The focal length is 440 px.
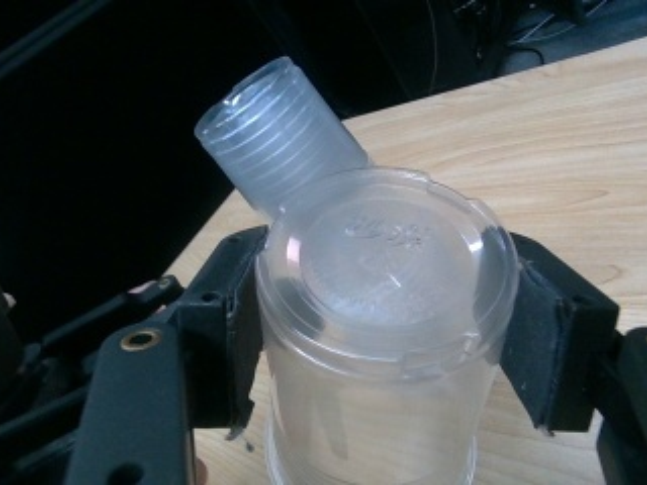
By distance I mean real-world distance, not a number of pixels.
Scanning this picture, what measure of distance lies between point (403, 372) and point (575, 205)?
26.1 centimetres

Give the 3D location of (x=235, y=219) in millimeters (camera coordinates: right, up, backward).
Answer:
(-117, 31, -590)

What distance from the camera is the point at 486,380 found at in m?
0.086

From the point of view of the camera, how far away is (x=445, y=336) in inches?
2.97

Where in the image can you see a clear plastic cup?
(379, 344)

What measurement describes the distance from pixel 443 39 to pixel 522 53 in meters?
0.462

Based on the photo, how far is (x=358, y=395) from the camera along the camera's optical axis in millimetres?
77

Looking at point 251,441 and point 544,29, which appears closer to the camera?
point 251,441

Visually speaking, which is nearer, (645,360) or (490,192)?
(645,360)

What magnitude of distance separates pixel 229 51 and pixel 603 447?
1.376m

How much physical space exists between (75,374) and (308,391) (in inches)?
4.40

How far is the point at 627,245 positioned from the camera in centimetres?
24.1

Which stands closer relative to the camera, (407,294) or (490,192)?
(407,294)

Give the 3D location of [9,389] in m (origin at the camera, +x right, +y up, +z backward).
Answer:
(-0.105, -0.049, -0.147)

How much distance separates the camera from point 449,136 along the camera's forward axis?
430mm

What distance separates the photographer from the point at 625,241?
24.3 cm

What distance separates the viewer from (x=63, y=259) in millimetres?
976

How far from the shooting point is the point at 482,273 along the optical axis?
0.083 metres
